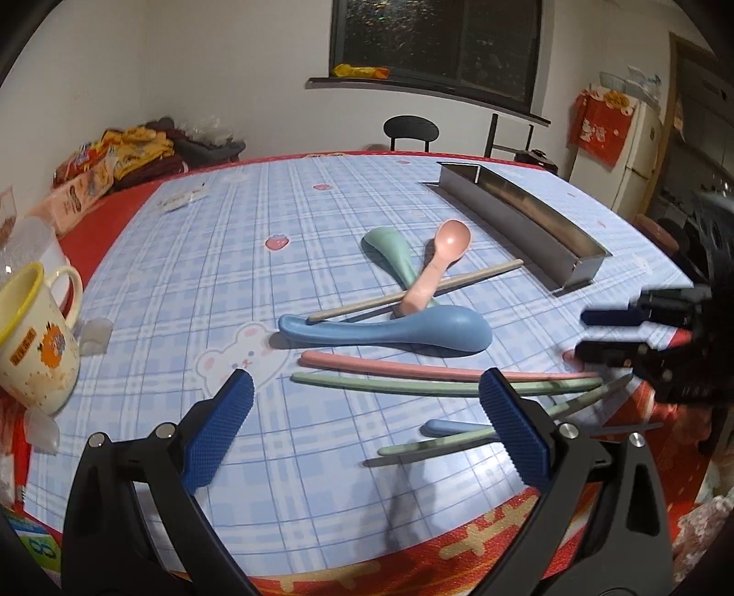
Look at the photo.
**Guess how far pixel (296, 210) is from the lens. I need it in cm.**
The distance from the camera to pixel (296, 210) is 33 centimeters.

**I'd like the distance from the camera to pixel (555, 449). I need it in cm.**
Pixel (555, 449) appears at a camera distance of 6 centimeters.

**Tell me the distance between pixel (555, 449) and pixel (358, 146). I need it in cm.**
Pixel (555, 449) and pixel (358, 146) sit about 141 centimeters from each other.

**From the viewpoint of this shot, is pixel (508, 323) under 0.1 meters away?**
No

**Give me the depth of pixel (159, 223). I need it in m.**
Pixel (159, 223) has a depth from the camera of 0.30 meters.

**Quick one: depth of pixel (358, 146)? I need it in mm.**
The depth of pixel (358, 146) is 1239 millimeters.

